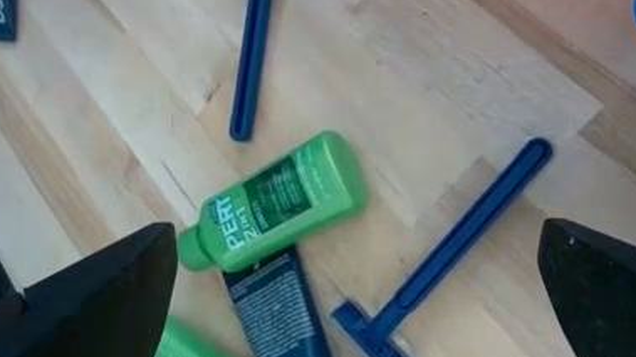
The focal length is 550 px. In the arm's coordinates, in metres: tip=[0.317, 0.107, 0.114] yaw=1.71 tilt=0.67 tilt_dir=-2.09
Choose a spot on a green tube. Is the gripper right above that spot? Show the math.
Green tube: pixel (306, 193)
Spot straight below the gripper: (513, 214)
Gap right in the image ≈ -0.077 m
Gap up in the image ≈ 0.008 m
Image right, in the arm's axes = (cos(yaw), sin(yaw)) = (cos(1.71), sin(1.71)) = (-0.139, 0.990)
Image up, in the arm's axes = (-sin(yaw), cos(yaw)) = (-0.990, -0.139)
Move = gap right · image right + gap up · image up = -0.077 · (-0.139, 0.990) + 0.008 · (-0.990, -0.139) = (0.003, -0.077) m
New position = tip + move = (0.317, 0.107) + (0.003, -0.077) = (0.320, 0.030) m
Length of the move = √(0.003² + (-0.077)²) = 0.077 m
Lined up (within 0.02 m)? 0.077 ≥ 0.02, so no
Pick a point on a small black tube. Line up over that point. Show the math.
Small black tube: pixel (267, 287)
Spot straight below the gripper: (513, 214)
Gap right in the image ≈ -0.108 m
Gap up in the image ≈ -0.037 m
Image right, in the arm's axes = (cos(yaw), sin(yaw)) = (cos(1.71), sin(1.71)) = (-0.139, 0.990)
Image up, in the arm's axes = (-sin(yaw), cos(yaw)) = (-0.990, -0.139)
Move = gap right · image right + gap up · image up = -0.108 · (-0.139, 0.990) + (-0.037) · (-0.990, -0.139) = (0.052, -0.102) m
New position = tip + move = (0.317, 0.107) + (0.052, -0.102) = (0.369, 0.005) m
Length of the move = √(0.052² + (-0.102)²) = 0.114 m
Already lined up (within 0.02 m)? 0.114 ≥ 0.02, so no
